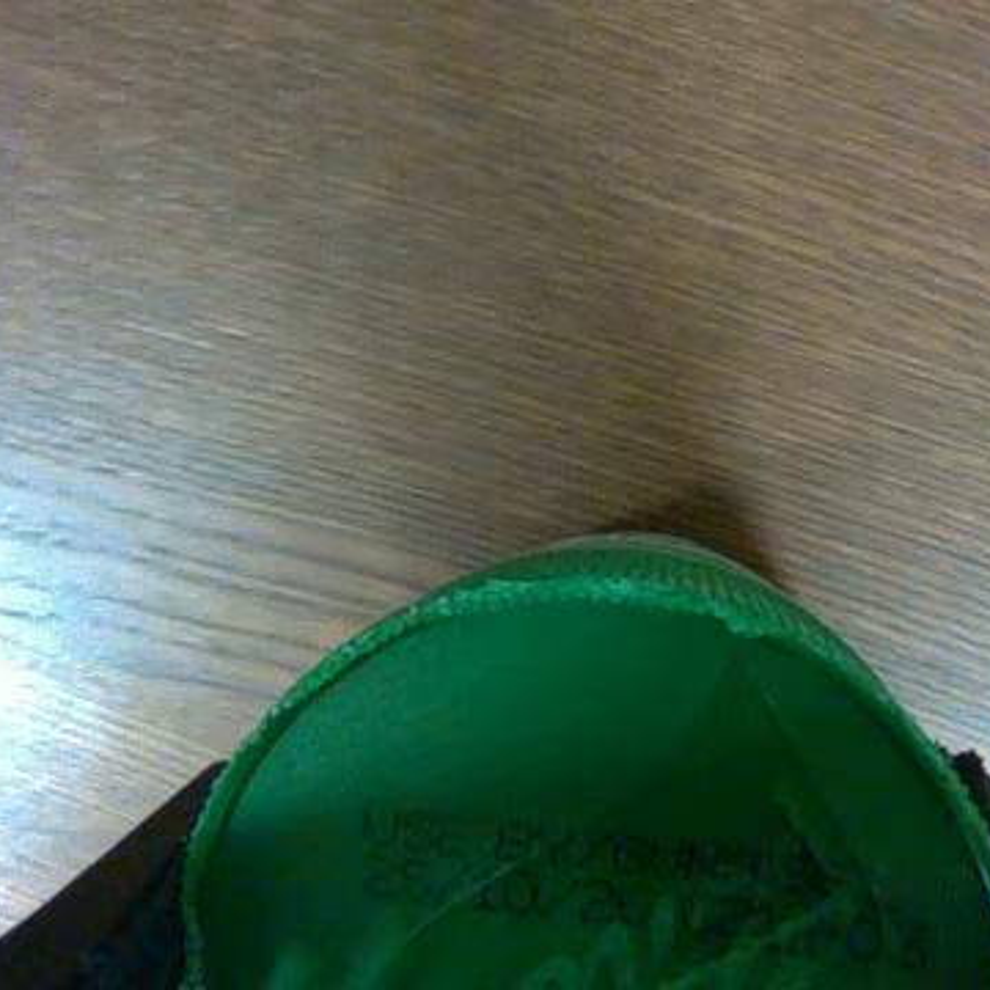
planar TCP move to the green packet = 0.2 cm to the right and 2.3 cm up.
the green packet distance from lens = 6.8 cm.
